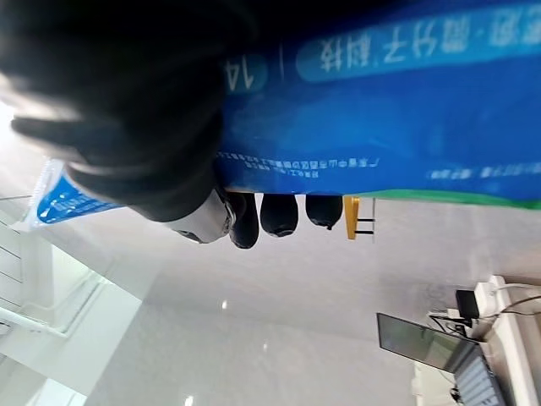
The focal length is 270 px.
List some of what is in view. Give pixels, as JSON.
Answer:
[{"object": "blue tube", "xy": [380, 111]}]

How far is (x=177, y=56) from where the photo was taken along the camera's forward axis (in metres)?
0.06

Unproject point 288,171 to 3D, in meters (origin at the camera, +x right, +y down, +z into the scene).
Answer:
(0.011, -0.016, 0.097)

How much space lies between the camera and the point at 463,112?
2.72 inches

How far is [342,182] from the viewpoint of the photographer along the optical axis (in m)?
0.10

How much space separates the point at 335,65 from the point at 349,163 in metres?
0.03

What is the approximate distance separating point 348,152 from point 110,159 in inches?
2.69

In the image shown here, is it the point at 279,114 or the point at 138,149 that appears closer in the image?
the point at 138,149

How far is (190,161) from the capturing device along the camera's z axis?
0.243 feet

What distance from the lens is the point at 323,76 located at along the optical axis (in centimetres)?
7.2

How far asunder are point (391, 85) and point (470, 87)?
0.02 m

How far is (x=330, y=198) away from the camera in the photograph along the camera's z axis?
0.12 meters

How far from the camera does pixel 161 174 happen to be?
7.0 cm

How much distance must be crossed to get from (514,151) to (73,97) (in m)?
0.11

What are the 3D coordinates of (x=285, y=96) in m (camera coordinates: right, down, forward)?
(0.008, -0.034, 0.078)

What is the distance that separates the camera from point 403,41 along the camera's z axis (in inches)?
2.44

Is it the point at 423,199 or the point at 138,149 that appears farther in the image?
the point at 423,199
